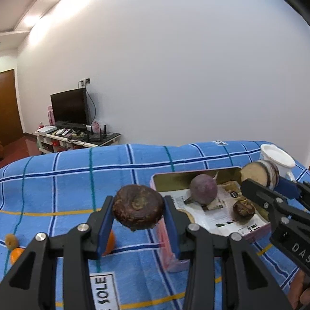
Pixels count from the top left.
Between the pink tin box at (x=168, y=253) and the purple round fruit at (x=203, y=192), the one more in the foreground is the pink tin box.
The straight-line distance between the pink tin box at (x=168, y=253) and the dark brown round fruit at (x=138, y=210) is 3 inches.
